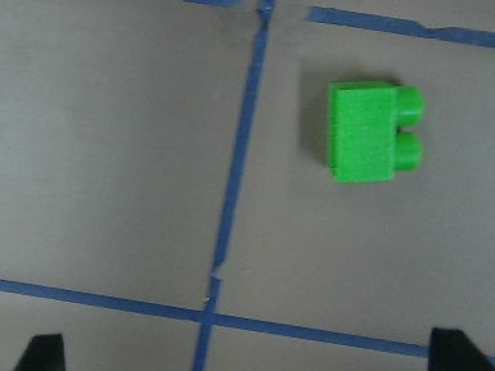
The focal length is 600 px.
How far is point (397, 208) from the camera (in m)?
0.434
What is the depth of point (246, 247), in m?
0.448
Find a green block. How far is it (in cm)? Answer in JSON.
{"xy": [369, 149], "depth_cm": 39.2}
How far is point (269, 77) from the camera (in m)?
0.416
